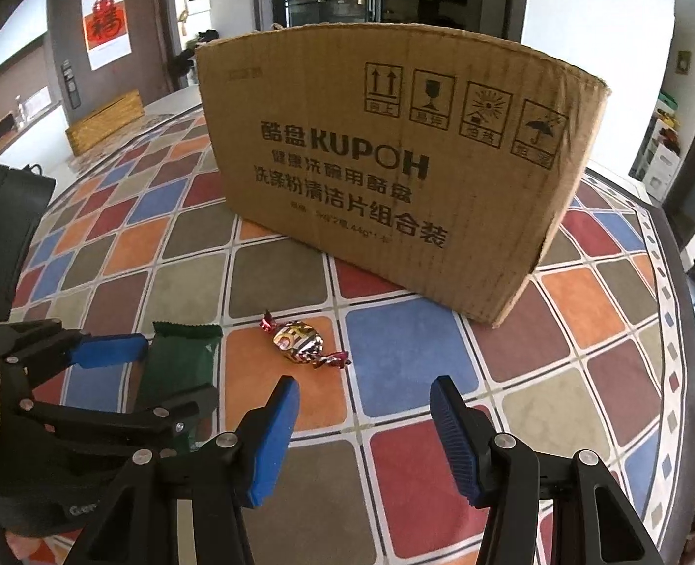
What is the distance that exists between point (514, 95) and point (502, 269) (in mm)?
82

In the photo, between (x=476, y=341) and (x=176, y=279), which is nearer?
(x=476, y=341)

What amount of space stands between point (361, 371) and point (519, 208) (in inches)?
4.43

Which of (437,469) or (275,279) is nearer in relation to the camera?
(437,469)

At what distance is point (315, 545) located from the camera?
0.10m

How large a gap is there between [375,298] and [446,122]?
116 mm

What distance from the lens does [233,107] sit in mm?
155

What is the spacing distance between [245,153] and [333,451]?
0.18 metres

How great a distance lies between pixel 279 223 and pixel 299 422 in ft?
0.45

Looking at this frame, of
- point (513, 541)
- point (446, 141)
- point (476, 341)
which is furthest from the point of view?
point (476, 341)

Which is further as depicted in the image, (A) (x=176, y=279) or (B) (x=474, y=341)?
(A) (x=176, y=279)

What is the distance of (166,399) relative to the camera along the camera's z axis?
0.11 m

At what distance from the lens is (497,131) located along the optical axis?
91mm

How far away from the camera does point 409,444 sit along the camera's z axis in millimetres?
131

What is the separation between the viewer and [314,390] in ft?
0.50

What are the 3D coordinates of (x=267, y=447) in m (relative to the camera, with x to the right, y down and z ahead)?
(-0.024, 0.047, 0.076)

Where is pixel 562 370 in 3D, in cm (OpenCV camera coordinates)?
(13.3, 5.3, 14.8)

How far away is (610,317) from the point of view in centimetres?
16.9

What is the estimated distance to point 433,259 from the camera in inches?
6.12

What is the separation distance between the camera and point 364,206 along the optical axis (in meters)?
0.16

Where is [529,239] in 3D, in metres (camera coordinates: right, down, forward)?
(0.077, -0.019, 0.112)

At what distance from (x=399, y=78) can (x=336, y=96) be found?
33 millimetres

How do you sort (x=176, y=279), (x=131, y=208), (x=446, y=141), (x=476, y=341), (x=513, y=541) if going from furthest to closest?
1. (x=131, y=208)
2. (x=176, y=279)
3. (x=476, y=341)
4. (x=446, y=141)
5. (x=513, y=541)
